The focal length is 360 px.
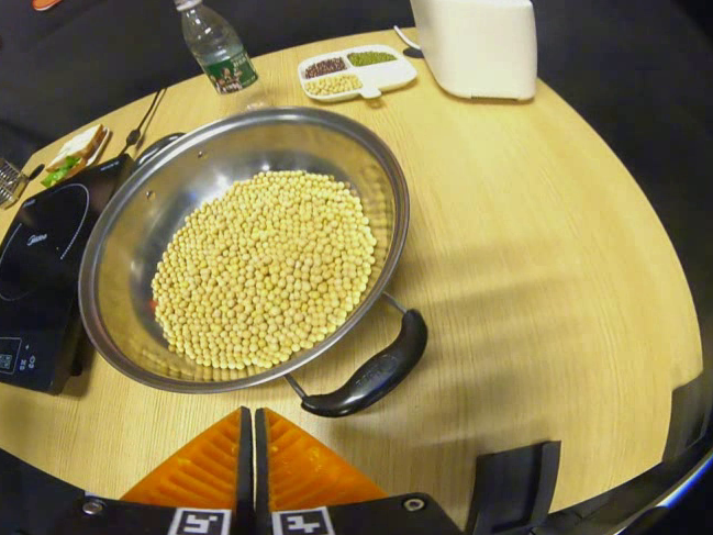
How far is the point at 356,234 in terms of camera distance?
0.240m

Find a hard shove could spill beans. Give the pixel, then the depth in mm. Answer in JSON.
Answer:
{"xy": [265, 266], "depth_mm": 245}

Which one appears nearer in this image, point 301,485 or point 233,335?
point 301,485

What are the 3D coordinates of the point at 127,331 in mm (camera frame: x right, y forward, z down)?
(-161, 210, 55)

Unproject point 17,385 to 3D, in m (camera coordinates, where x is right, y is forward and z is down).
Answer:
(-0.277, 0.178, 0.123)

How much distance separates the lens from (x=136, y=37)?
0.468 m

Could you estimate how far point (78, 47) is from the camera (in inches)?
16.84

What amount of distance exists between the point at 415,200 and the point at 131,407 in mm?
291

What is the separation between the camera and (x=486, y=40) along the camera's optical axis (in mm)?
267

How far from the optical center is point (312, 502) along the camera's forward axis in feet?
0.249

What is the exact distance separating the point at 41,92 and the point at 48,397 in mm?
811

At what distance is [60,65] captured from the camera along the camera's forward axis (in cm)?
44.3

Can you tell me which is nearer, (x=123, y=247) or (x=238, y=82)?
(x=123, y=247)

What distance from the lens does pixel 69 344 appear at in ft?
0.680

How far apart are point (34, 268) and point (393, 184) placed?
1.180ft

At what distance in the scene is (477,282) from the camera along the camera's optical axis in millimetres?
231

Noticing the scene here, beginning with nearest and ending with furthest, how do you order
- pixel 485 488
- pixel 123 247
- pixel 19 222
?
1. pixel 485 488
2. pixel 123 247
3. pixel 19 222

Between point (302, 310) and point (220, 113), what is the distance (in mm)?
394
